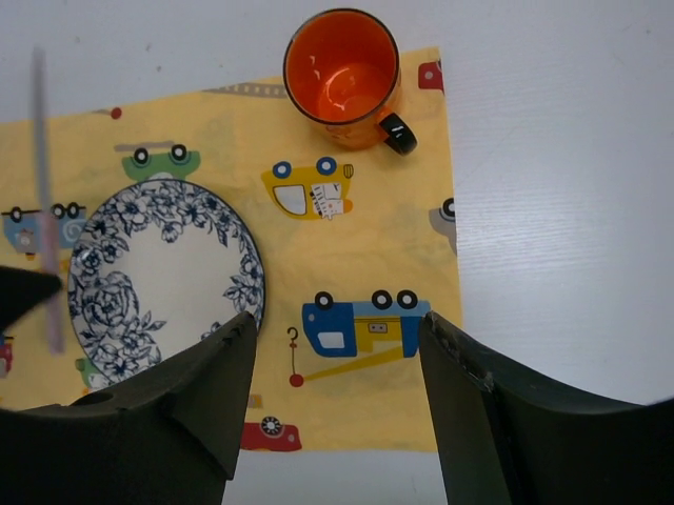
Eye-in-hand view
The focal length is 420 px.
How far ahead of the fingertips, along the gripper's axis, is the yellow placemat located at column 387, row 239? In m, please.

0.179 m.

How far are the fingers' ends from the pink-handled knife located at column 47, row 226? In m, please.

0.443 m.

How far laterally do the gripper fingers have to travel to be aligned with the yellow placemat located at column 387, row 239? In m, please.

Right by 0.044 m.

